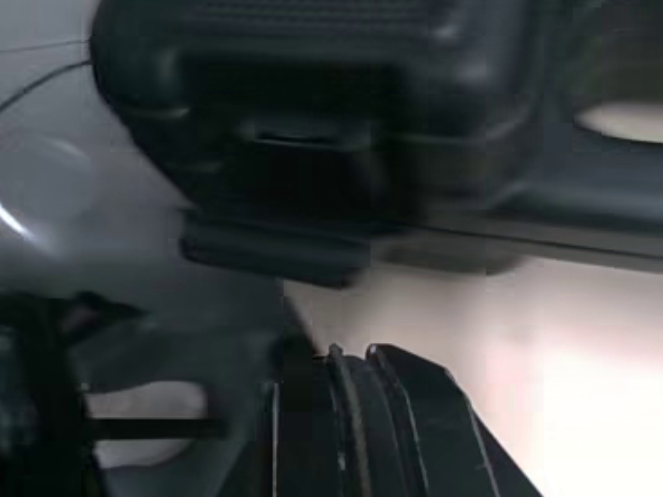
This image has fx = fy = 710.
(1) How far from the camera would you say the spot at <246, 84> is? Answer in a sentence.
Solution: The distance between the lens and the spot at <246, 84> is 10.4 cm.
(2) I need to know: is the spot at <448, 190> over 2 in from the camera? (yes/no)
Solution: yes
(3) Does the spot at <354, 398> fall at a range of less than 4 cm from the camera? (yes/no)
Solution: no
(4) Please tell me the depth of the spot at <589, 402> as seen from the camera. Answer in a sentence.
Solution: From where the picture was taken, the spot at <589, 402> is about 12.1 cm away.
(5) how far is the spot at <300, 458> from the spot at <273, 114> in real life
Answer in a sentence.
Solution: A string stretched from the spot at <273, 114> to the spot at <300, 458> would measure 5.5 cm.
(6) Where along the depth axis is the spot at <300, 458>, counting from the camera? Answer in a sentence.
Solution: The spot at <300, 458> appears at a camera distance of 6.7 cm.
